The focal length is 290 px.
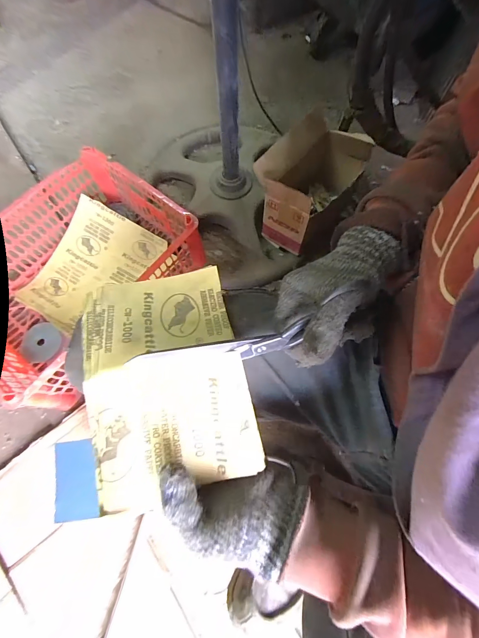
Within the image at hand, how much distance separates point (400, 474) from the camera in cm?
23.3

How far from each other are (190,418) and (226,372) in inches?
2.17

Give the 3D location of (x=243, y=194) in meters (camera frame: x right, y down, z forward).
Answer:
(0.009, -0.283, 0.671)

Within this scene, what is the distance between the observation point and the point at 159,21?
36.47 inches

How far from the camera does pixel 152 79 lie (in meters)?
0.868

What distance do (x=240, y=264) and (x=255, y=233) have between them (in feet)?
0.266

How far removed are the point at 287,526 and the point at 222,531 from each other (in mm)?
59

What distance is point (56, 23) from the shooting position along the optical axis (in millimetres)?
912

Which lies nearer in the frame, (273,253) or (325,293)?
(325,293)

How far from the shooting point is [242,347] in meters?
0.302

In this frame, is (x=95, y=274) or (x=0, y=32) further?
(x=0, y=32)

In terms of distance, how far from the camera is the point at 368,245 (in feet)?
0.915

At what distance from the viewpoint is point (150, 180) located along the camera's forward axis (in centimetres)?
77.7

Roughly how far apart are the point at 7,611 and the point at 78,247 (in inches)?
25.87

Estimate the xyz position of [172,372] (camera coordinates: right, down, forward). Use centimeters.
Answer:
(-6.6, 5.3, 29.0)

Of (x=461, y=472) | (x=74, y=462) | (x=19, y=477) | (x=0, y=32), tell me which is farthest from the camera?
(x=0, y=32)

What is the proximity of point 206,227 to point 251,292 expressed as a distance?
19.4cm

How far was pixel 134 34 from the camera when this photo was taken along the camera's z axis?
898 millimetres

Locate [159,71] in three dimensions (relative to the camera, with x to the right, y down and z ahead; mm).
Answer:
(-239, -741, 882)

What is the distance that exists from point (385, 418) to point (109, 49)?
3.913 ft

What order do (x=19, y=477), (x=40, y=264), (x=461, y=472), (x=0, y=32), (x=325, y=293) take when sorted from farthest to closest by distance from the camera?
(x=0, y=32) > (x=40, y=264) > (x=19, y=477) > (x=325, y=293) > (x=461, y=472)

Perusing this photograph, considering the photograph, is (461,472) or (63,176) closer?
(461,472)

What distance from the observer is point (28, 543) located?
0.504m
